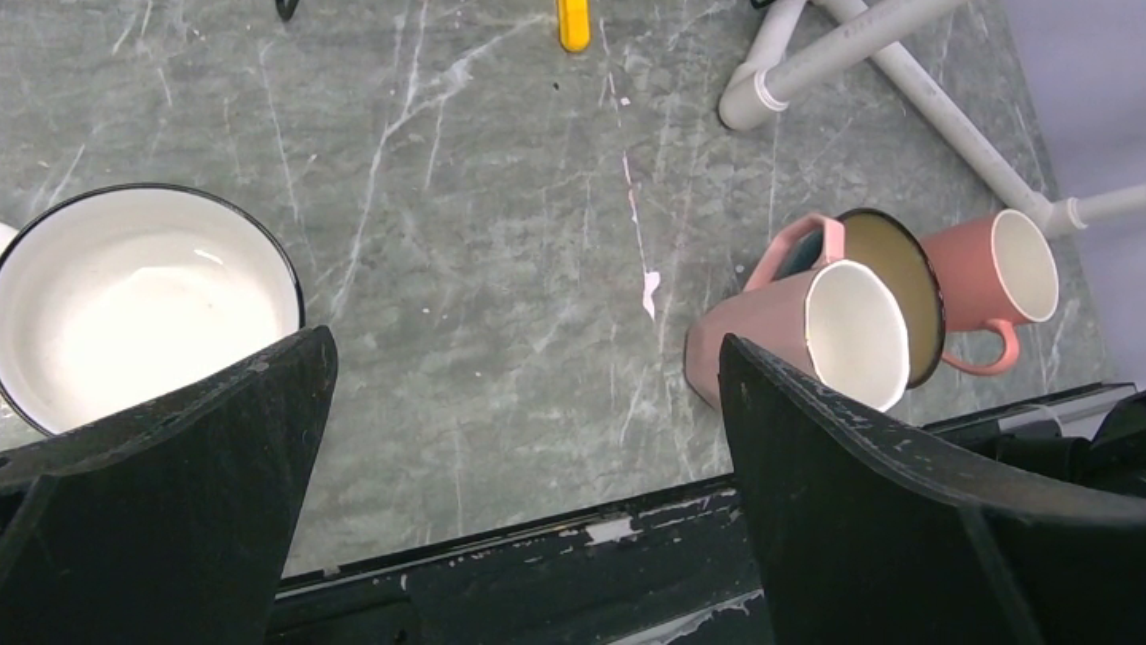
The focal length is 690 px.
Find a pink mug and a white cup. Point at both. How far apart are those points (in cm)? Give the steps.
Pink mug: pixel (989, 254), depth ≈ 46.6 cm
White cup: pixel (140, 290), depth ≈ 29.3 cm
Gap across the image ≈ 47.6 cm
Depth gap = 46.6 - 29.3 = 17.3 cm
Total distance = √(gap across the image² + depth gap²) = √(47.6² + 17.3²) = 50.6 cm
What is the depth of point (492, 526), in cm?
35.6
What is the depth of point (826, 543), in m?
0.090
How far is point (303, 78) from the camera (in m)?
0.365
